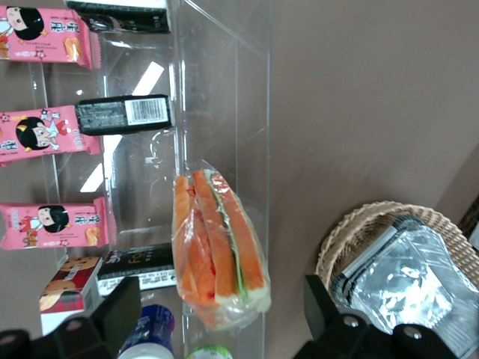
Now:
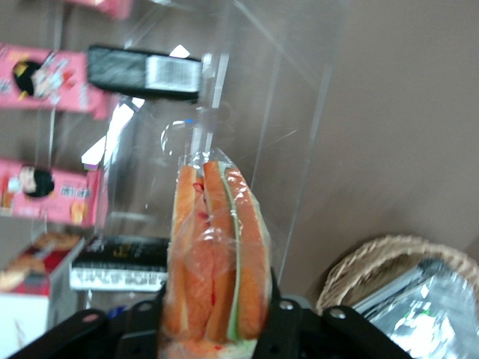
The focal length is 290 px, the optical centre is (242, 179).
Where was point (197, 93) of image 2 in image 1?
[170, 121]
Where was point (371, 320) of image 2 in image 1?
[360, 278]
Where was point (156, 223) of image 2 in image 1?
[160, 232]
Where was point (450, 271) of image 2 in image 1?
[420, 223]
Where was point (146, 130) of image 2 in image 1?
[135, 155]
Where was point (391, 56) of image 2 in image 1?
[334, 47]
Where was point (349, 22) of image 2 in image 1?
[291, 26]
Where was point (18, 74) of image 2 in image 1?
[20, 133]
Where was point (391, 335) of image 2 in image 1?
[385, 289]
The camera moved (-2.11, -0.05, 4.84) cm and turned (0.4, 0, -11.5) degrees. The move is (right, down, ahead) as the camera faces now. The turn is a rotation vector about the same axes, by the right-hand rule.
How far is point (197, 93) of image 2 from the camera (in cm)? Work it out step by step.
Match in image 1: (170, 121)
Lens distortion: small
Without the rotation = (170, 121) rotated by (-0.4, 0, 11.5) degrees = (183, 110)
Shift in y = 110 - 93 = 17 px
Pixels from centre = 110 - 179 = -69 px
Depth = (focal length * move down - pixels from centre * move ahead) / shift = (290 * (-0.05) - (-69) * 4.84) / 17 = (-14.5 - (-333.96)) / 17 = 319.46 / 17 = 18.8 cm
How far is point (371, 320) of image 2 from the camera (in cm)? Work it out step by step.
Match in image 1: (360, 278)
Lens distortion: small
Without the rotation = (360, 278) rotated by (-0.4, 0, 11.5) degrees = (338, 302)
Shift in x = 338 - 371 = -33 px
Pixels from centre = 338 - 242 = 96 px
Depth = (focal length * move right - pixels from centre * move ahead) / shift = (290 * (-2.11) - 96 * 4.84) / (-33) = (-611.9 - 464.64) / (-33) = -1076.54 / (-33) = 32.6 cm
